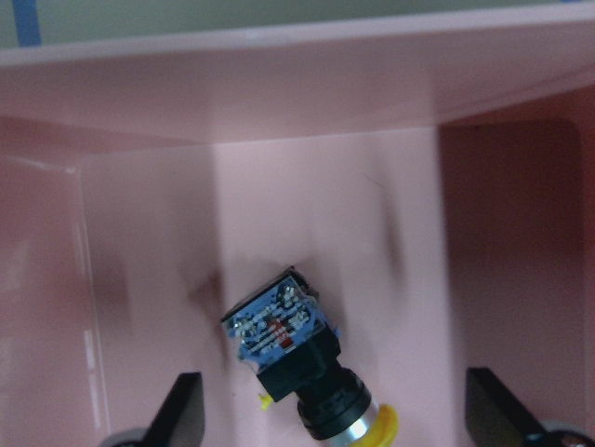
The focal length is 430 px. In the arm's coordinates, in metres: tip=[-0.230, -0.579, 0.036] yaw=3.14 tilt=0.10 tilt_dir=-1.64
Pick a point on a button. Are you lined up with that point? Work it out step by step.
Button: pixel (284, 331)
Spot straight below the gripper: (330, 377)
Gap right in the picture ≈ -0.017 m
Gap up in the picture ≈ 0.019 m
Picture right, in the arm's axes = (cos(yaw), sin(yaw)) = (cos(3.14), sin(3.14)) = (-1.000, 0.002)
Picture up, in the arm's axes = (-sin(yaw), cos(yaw)) = (-0.002, -1.000)
Move = gap right * picture right + gap up * picture up = -0.017 * (-1.000, 0.002) + 0.019 * (-0.002, -1.000) = (0.017, -0.019) m
Goal = tip + move = (-0.230, -0.579) + (0.017, -0.019) = (-0.213, -0.598) m
Distance to move = sqrt(0.017^2 + (-0.019)^2) = 0.025 m
Lined up (within 0.02 m)? 0.025 >= 0.02, so no
